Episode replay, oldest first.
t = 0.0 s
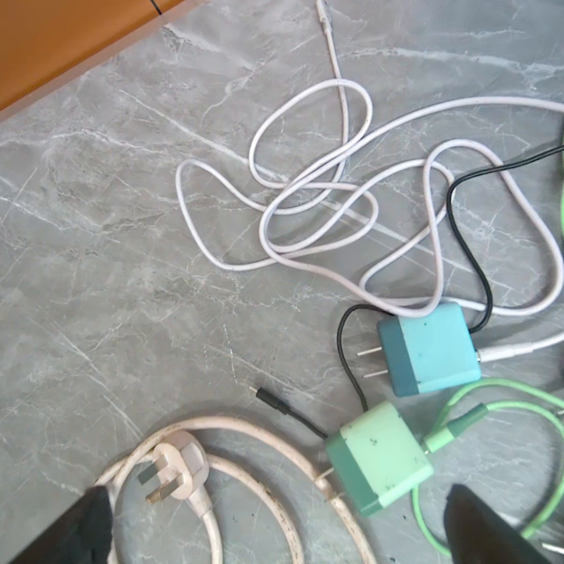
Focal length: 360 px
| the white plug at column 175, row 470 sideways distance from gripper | Left by 2.5 inches. |
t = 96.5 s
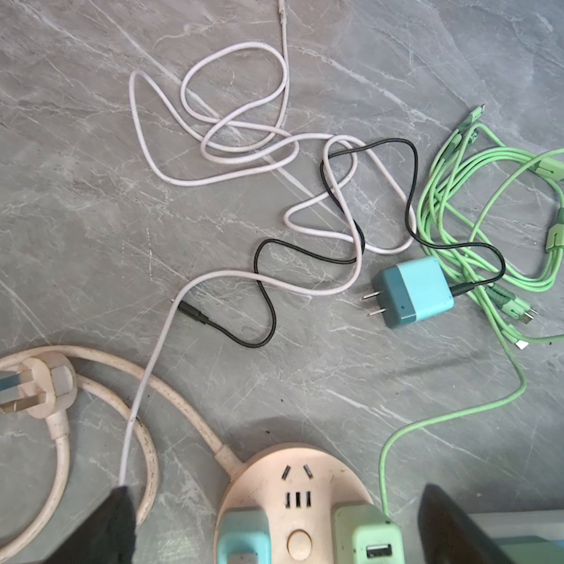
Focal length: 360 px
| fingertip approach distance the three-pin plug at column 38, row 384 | 4.6 inches. |
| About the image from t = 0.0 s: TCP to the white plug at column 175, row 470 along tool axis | 3.8 inches. |
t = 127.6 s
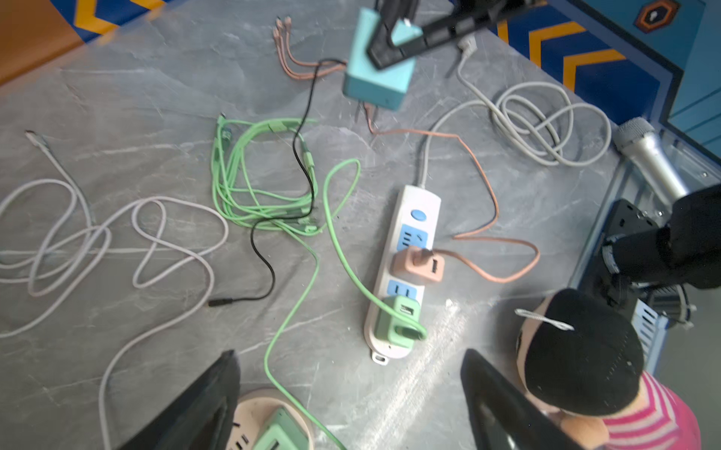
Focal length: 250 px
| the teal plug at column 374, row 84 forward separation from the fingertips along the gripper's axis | 4.6 inches. |
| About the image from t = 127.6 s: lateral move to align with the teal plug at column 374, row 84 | Right by 0.6 inches. |
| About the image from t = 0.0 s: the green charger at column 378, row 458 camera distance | 7.4 inches. |
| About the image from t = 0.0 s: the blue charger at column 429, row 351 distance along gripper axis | 3.9 inches. |
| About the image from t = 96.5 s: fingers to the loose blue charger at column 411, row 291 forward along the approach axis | 6.7 inches. |
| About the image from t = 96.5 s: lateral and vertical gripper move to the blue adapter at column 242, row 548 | Left by 0.6 inches, then down by 3.3 inches. |
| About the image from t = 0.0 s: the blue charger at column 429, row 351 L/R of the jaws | Right. |
